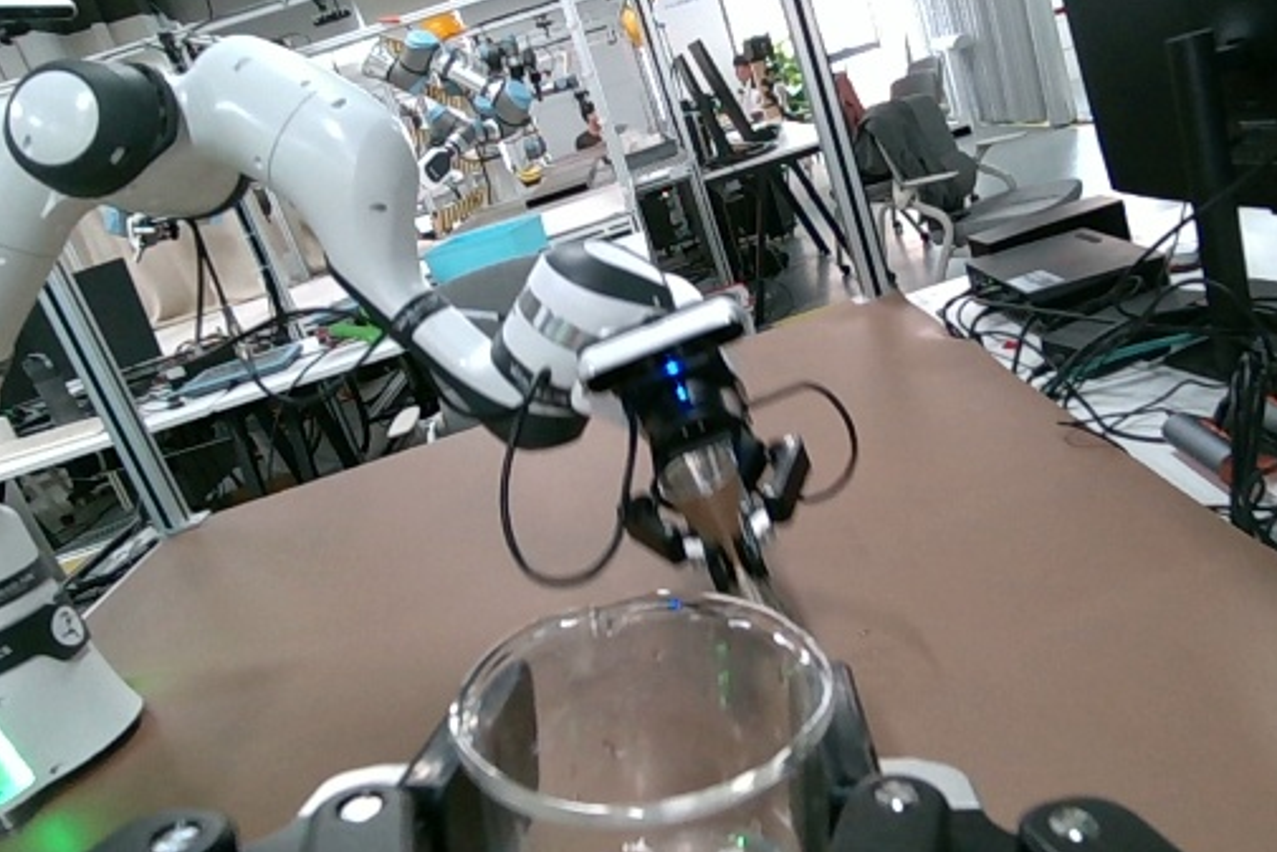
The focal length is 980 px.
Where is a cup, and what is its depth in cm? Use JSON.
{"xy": [635, 736], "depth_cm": 15.4}
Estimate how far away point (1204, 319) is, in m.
1.041
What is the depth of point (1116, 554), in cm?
71.8
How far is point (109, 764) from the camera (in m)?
0.863
